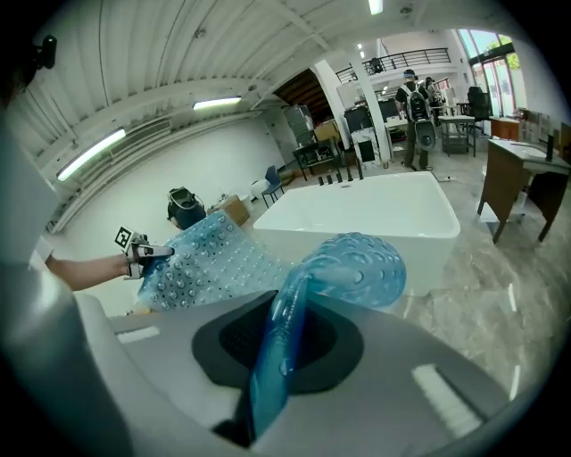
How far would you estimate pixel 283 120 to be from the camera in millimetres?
4542

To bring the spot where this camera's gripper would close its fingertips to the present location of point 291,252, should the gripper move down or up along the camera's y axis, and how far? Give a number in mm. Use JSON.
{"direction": "down", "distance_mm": 184}

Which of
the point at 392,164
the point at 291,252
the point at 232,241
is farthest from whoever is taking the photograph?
the point at 392,164

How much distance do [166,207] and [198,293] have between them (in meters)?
3.432

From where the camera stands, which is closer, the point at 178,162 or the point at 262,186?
the point at 178,162

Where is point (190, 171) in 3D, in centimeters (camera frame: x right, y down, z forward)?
(-241.2, -139.7, 296.9)

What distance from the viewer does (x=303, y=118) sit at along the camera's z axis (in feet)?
10.182

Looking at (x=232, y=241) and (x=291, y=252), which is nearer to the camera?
(x=232, y=241)

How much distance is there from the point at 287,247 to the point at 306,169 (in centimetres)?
340.0

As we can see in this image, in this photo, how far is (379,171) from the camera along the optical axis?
2213mm

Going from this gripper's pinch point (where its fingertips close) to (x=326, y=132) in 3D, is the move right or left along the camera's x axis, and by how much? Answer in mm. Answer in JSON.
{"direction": "right", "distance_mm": 1073}

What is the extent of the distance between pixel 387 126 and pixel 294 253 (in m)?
3.145

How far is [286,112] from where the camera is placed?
10.354ft

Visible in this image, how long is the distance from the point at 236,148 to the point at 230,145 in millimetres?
232

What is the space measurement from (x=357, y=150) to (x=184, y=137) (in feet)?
13.693

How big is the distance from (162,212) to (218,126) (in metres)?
2.860

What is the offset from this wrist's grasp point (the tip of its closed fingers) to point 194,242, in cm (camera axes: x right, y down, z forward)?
(-28.6, 0.3, 29.3)

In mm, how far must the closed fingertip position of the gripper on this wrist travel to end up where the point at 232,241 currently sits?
415

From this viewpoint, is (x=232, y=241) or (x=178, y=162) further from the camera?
(x=178, y=162)

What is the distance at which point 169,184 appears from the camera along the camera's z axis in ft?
8.619

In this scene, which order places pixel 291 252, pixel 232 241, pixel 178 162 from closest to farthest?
pixel 232 241 < pixel 291 252 < pixel 178 162

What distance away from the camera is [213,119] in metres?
2.926

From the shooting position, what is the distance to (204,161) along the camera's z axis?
320.8cm

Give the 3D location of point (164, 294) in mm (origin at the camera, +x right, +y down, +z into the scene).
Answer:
(-352, 203, 298)

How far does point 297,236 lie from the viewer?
0.983 metres

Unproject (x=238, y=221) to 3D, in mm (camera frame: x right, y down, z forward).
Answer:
(-1084, -92, 3173)

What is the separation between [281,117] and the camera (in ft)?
14.678
